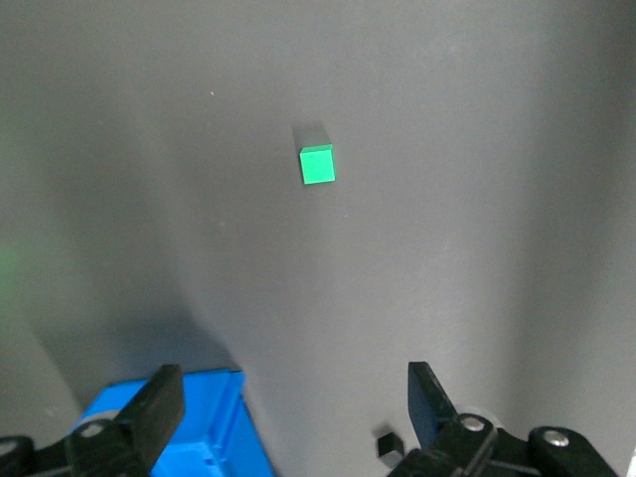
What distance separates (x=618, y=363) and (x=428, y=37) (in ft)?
1.715

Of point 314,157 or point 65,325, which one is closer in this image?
point 314,157

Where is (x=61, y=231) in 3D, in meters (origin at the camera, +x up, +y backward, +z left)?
(0.016, -0.522, 0.355)

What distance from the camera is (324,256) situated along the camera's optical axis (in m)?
0.511

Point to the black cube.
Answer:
(388, 442)

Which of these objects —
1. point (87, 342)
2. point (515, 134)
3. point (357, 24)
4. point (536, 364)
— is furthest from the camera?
point (87, 342)

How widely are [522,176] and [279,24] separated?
0.320 m

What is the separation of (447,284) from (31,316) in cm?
62.4

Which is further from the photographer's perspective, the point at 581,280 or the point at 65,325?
the point at 65,325

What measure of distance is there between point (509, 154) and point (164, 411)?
0.438 m

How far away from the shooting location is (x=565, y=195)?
0.453 meters

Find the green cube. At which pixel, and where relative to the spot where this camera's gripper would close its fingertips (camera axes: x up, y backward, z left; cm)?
(317,166), offset (14.7, -26.5, -0.6)

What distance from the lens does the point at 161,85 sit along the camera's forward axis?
1.424 feet

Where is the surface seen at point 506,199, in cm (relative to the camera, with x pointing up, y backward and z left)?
(5.2, -46.1, -22.3)

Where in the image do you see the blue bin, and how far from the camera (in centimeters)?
(215, 427), 49.6 centimeters

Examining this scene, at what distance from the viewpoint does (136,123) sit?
0.454 metres

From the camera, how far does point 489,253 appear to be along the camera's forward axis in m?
0.492

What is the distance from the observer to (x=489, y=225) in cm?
47.6

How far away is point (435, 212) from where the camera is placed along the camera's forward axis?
47.4 centimetres

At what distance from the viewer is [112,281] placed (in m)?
0.551
